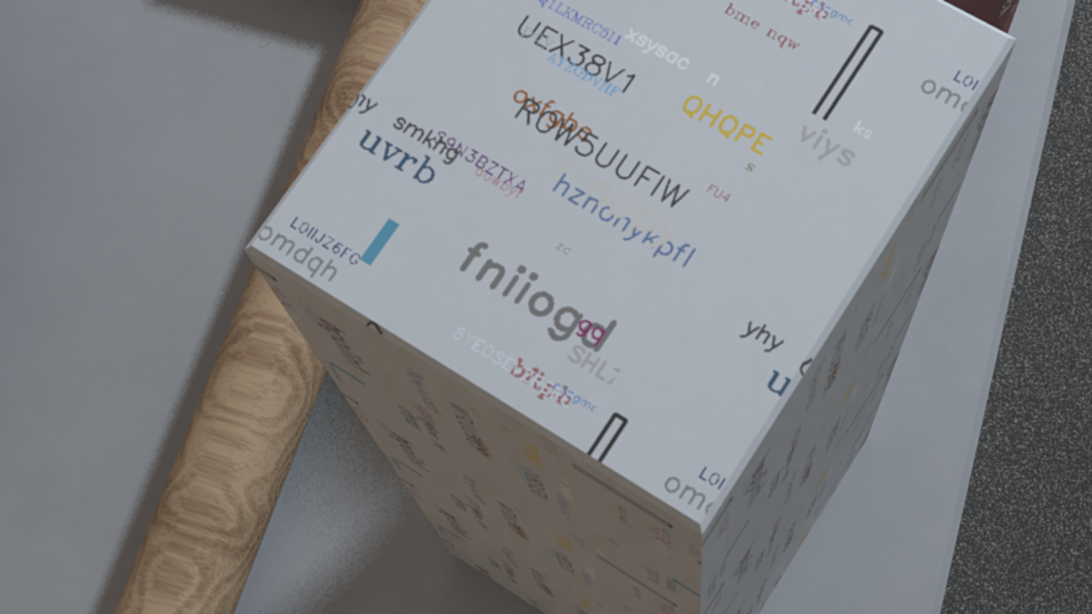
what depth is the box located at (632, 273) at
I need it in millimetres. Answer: About 213 millimeters
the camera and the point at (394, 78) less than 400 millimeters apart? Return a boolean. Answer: True
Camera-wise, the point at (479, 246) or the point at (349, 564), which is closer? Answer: The point at (479, 246)
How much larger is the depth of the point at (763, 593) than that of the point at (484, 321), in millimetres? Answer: About 159 millimeters
